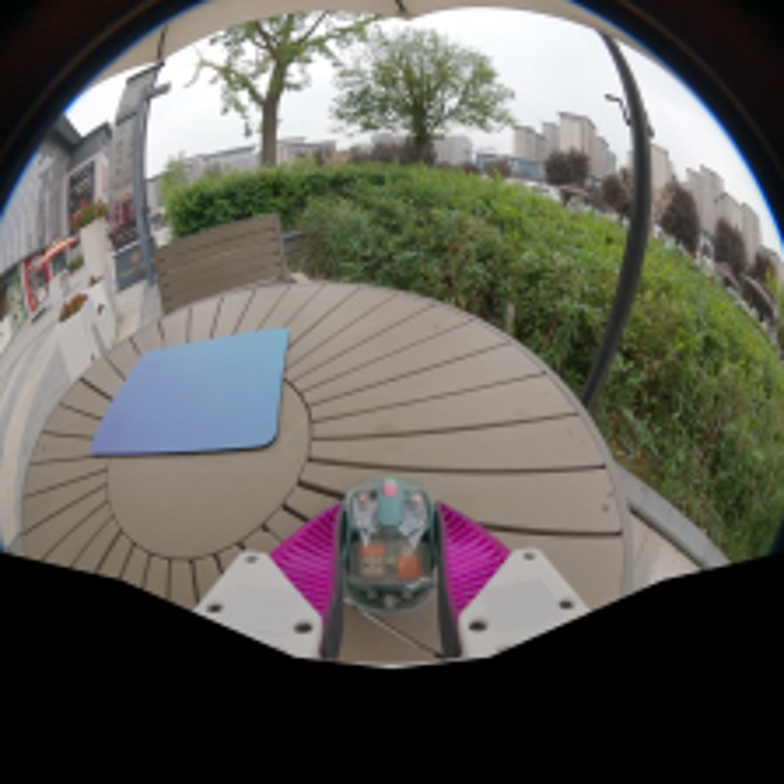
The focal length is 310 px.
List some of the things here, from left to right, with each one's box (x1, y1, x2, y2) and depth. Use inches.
blue mouse pad: [91, 329, 287, 455]; 11.8 in
brown slatted chair: [154, 214, 290, 315]; 35.2 in

